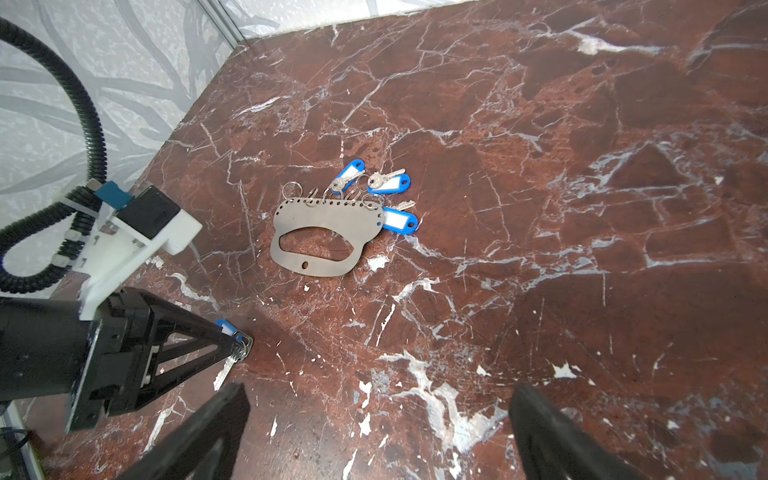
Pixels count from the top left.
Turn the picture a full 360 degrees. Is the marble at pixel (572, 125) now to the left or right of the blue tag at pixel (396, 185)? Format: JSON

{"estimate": "right"}

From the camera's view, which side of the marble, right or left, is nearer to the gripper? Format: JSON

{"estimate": "left"}

